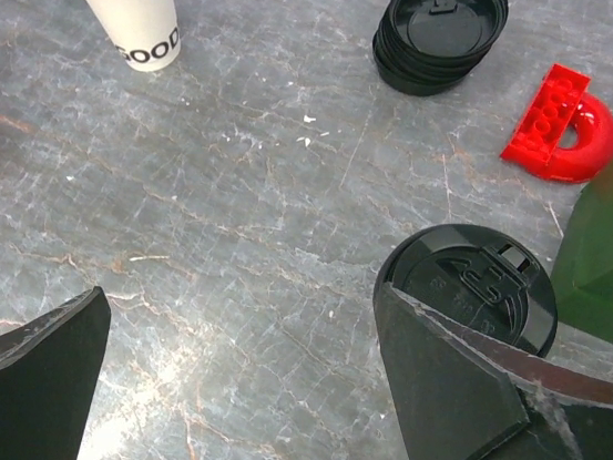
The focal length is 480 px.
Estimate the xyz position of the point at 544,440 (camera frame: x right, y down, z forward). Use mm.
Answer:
(33, 29, 70)

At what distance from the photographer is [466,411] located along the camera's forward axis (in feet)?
0.305

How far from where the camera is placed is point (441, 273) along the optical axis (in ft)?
0.850

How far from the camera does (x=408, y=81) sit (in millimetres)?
435

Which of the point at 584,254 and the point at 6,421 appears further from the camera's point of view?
the point at 584,254

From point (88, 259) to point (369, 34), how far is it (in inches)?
13.57

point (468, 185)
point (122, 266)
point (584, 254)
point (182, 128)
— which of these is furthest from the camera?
point (182, 128)

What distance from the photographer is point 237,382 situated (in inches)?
13.63

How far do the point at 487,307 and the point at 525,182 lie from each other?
20.1 cm

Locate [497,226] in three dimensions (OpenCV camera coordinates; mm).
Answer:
(149, -2, 399)

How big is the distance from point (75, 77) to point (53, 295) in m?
0.240

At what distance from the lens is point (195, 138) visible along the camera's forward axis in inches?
17.33

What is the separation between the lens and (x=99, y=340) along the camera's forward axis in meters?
0.133

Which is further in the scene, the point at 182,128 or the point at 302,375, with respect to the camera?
the point at 182,128

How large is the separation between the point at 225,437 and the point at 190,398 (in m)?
0.038

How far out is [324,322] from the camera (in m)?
0.366

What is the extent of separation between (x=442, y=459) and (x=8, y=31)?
24.08 inches

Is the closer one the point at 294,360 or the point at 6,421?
the point at 6,421

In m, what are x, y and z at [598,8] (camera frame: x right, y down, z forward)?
(0.273, -0.210, 0.496)

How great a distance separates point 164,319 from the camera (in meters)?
0.366

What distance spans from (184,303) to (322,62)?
26.8cm

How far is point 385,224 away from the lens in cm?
40.0

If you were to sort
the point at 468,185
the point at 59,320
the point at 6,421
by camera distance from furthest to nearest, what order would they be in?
the point at 468,185, the point at 59,320, the point at 6,421
